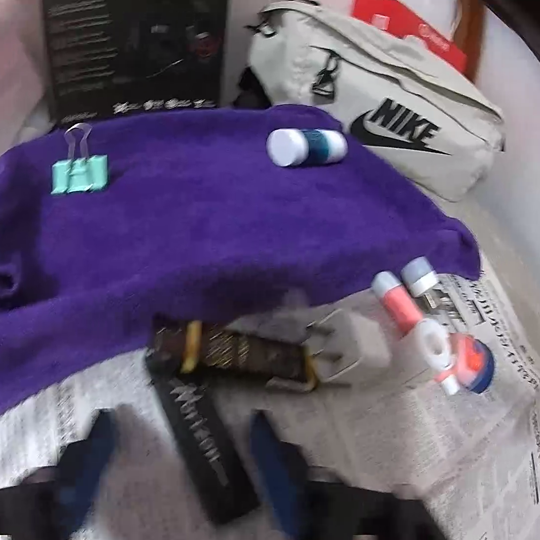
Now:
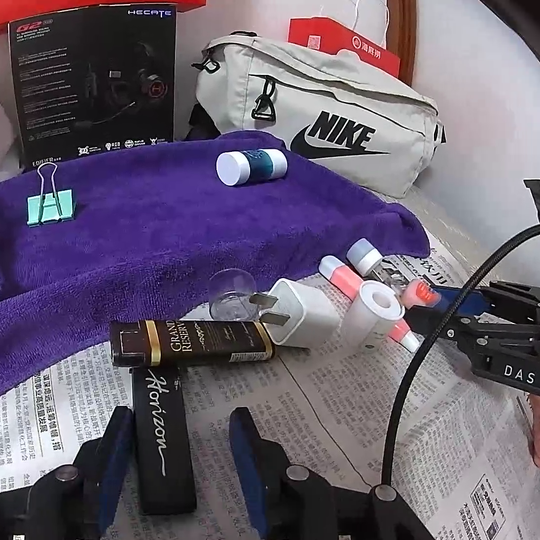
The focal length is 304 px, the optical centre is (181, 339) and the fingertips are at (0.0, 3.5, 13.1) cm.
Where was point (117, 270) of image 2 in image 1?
[151, 283]
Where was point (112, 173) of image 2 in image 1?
[151, 138]
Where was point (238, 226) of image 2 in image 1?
[290, 217]
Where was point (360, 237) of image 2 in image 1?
[419, 255]
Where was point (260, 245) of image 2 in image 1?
[320, 258]
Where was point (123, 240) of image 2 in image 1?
[160, 223]
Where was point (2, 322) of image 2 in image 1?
[17, 334]
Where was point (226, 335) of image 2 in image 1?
[269, 357]
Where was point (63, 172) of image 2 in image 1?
[97, 134]
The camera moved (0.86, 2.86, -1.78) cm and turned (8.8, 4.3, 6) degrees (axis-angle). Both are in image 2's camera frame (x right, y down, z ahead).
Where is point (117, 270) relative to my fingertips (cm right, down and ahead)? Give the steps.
Same point in image 1: (151, 283)
Lens distortion: small
Without the rotation = (151, 283) rotated by (-8.8, -4.3, -6) degrees = (125, 335)
Parallax in y = 335 - 270 = 65 px
Pixels from centre = 335 - 339 = -4 px
Depth = (focal length * move down - pixels from centre * move ahead) / parallax = (304 * 2.86 - (-4) * (-1.78)) / 65 = (869.44 - 7.12) / 65 = 862.32 / 65 = 13.3 cm
Right of the camera = (x - centre x) * depth / focal length = (117 - 181) * 13.3 / 304 = -2.8 cm
Down from the camera = (y - centre y) * depth / focal length = (270 - 339) * 13.3 / 304 = -3.0 cm
From the fingertips = (right, down, depth) - fingertips = (-2.8, -3.0, 13.3) - (0.0, 3.5, 13.1) = (-2.8, -6.5, 0.2) cm
Between the fingers? no
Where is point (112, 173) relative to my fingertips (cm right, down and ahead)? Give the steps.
Same point in image 1: (151, 138)
Lens distortion: too large to triangulate
Depth ≈ 26.8 cm
Right of the camera ≈ -7.0 cm
Down from the camera ≈ -16.7 cm
From the fingertips = (right, down, depth) - fingertips = (-7.0, -16.7, 26.8) - (0.0, 3.5, 13.1) = (-7.0, -20.2, 13.7) cm
Between the fingers? no
